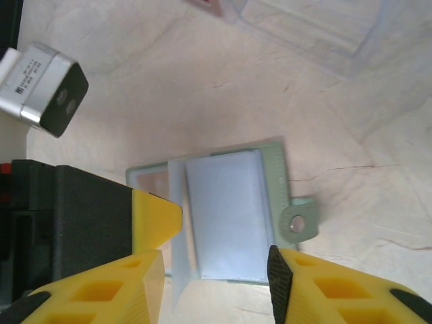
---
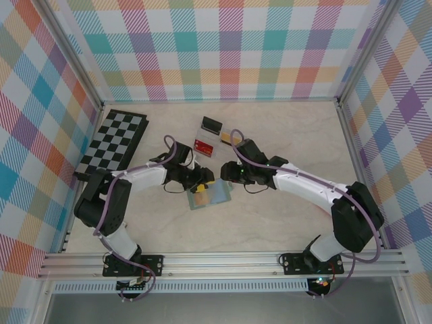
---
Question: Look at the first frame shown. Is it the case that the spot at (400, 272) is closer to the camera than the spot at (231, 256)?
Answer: yes

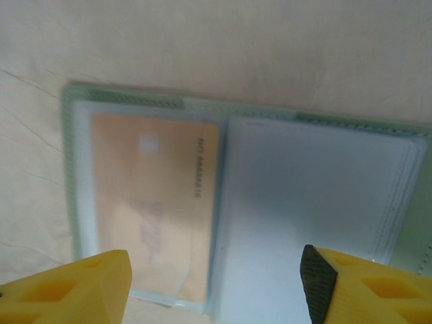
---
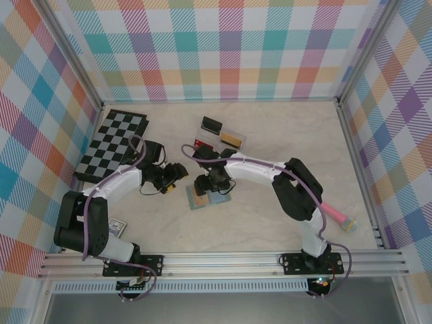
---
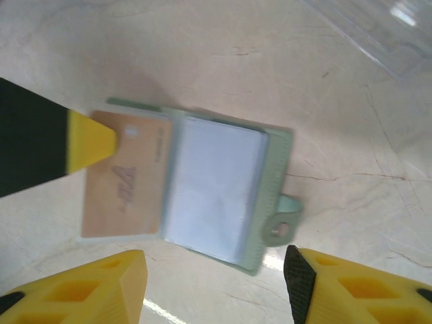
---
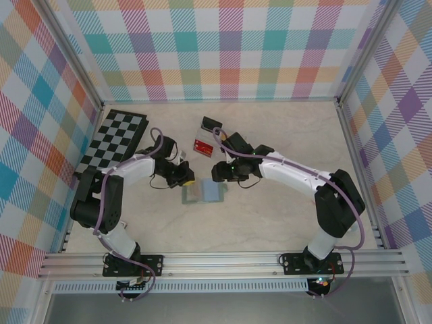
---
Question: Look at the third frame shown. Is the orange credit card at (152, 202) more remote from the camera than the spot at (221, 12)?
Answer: yes

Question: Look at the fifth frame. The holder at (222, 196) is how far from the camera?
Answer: about 18.9 centimetres

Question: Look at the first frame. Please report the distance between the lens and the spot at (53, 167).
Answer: about 12.2 centimetres

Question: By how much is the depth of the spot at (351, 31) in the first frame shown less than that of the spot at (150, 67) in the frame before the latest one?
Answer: 4.5 centimetres

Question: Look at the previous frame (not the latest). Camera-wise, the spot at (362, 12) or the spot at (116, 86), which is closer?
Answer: the spot at (362, 12)

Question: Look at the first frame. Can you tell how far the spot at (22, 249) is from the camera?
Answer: about 11.6 centimetres

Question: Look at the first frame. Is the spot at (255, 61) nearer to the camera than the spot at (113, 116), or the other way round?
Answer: the spot at (255, 61)

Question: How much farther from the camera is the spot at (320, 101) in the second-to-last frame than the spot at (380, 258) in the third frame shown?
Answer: 6.3 centimetres

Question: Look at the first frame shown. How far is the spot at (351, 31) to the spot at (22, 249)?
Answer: about 21.6 centimetres

